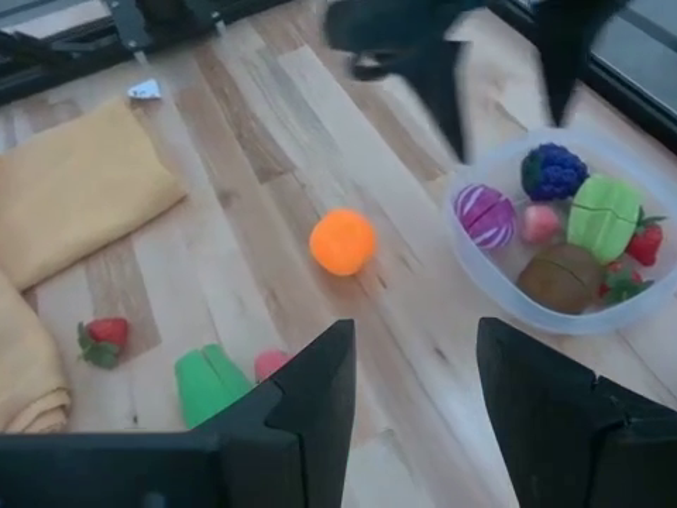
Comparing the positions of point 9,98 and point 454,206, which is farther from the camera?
point 9,98

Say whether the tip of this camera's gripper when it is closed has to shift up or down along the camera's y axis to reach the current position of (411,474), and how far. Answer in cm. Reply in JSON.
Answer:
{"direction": "down", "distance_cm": 12.9}

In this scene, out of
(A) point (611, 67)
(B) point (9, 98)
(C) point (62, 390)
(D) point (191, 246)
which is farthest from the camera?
(B) point (9, 98)

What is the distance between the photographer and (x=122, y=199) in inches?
17.84

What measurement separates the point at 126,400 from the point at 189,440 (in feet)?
1.212

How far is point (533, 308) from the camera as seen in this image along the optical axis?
0.994ft

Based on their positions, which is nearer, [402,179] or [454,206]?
[454,206]

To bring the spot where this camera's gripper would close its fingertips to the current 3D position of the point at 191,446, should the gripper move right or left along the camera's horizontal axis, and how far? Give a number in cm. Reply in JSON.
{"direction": "left", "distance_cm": 3.0}

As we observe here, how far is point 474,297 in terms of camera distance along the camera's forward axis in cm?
36.4

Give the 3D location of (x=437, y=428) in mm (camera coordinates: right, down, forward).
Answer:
(70, 122, 316)

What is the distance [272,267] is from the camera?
0.407 metres

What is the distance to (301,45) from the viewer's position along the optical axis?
0.577 metres

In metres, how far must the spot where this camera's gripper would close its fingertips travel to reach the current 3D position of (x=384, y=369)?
0.246

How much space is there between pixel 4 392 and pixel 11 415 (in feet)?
0.065

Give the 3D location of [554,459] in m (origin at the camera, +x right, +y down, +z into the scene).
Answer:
(0.033, 0.031, 0.067)

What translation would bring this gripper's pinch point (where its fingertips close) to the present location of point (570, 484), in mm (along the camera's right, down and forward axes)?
(14, 14, -45)

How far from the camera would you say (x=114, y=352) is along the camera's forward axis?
14.57 inches

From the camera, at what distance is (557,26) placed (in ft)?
0.819

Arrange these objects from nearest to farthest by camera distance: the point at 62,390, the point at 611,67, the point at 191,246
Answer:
1. the point at 62,390
2. the point at 191,246
3. the point at 611,67

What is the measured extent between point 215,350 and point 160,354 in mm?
70

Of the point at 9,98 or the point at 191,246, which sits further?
the point at 9,98

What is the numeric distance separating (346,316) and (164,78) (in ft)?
1.310

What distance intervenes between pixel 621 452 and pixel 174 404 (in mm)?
351

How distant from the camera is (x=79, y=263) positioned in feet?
1.438

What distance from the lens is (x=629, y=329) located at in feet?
1.086

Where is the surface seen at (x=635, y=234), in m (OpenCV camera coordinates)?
(0.235, -0.015, 0.344)

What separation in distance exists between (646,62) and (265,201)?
1.941m
